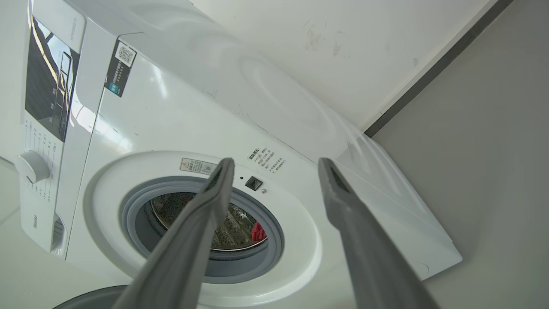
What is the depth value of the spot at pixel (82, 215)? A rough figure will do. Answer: 41 cm.
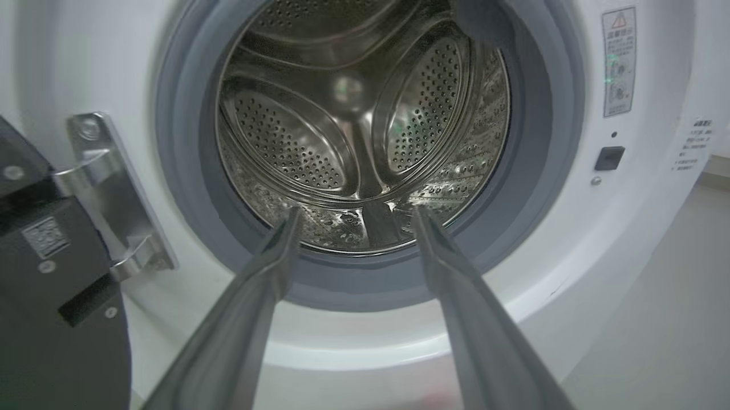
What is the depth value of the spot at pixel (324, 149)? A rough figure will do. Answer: 63 cm.
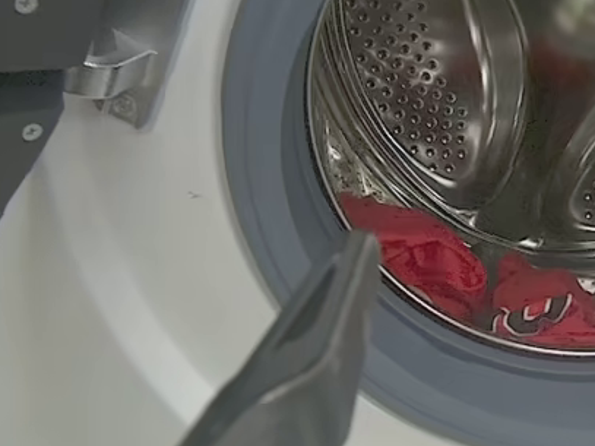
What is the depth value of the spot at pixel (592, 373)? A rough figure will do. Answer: 43 cm.
